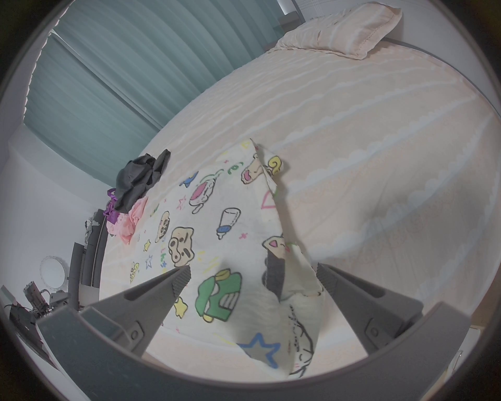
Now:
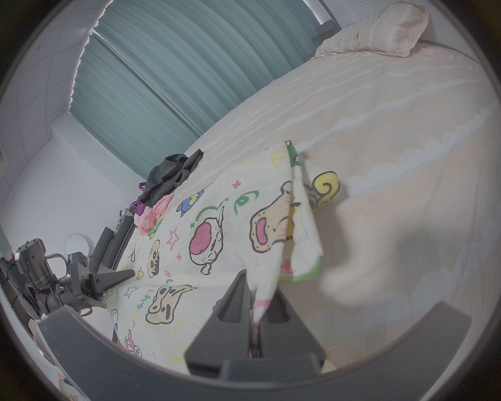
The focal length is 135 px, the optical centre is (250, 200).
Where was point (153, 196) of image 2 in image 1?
[127, 202]
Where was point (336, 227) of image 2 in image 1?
[287, 211]
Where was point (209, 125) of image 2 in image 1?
[168, 118]
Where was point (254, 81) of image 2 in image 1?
[214, 71]
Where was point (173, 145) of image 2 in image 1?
[131, 142]
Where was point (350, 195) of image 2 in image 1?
[293, 192]
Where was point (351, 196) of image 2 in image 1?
[294, 193]
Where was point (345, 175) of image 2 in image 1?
[292, 178]
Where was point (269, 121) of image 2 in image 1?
[234, 125]
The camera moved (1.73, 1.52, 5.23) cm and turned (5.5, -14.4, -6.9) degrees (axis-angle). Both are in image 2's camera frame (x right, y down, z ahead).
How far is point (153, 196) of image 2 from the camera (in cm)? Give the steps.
Match in image 1: (127, 202)
Lens distortion: too large to triangulate
Depth ≈ 42.4 cm
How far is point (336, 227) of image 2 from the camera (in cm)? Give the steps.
Match in image 1: (287, 211)
Lens distortion: too large to triangulate
Depth ≈ 7.5 cm
